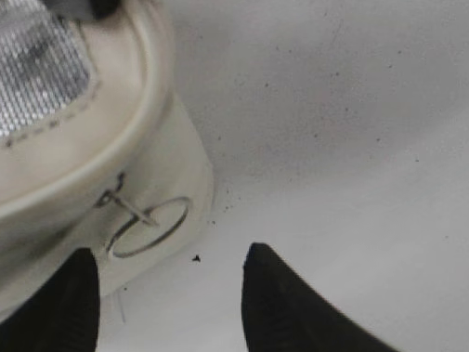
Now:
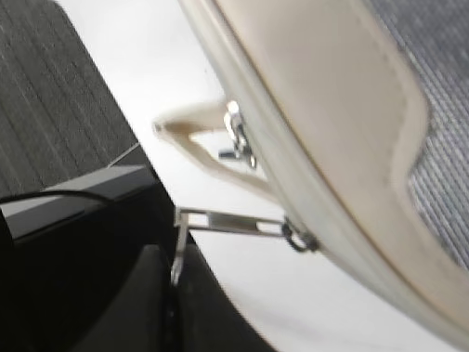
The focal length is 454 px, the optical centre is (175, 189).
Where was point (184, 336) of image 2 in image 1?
on the gripper
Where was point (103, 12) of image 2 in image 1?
out of view
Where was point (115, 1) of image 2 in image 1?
out of view
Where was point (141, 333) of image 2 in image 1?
on the gripper
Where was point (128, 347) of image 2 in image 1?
on the gripper
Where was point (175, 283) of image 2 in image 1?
on the gripper
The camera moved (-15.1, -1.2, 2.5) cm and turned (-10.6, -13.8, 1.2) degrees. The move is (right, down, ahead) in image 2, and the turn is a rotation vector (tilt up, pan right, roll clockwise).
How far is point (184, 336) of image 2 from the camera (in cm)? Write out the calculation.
In image 1: it moves with the camera, so can't triangulate
Estimated depth: about 7.9 cm
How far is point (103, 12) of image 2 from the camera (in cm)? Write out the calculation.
In image 1: out of view, so can't triangulate
Estimated depth: about 29.4 cm
